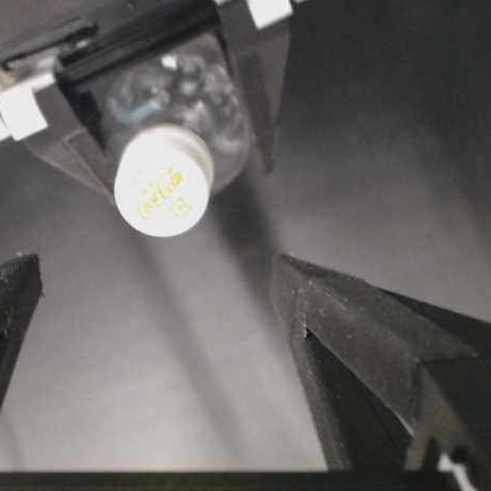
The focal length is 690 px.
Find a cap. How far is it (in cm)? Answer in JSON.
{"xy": [163, 195], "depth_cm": 21.7}
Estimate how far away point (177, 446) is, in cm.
48.9
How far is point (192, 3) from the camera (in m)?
0.278
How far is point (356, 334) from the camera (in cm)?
10.5
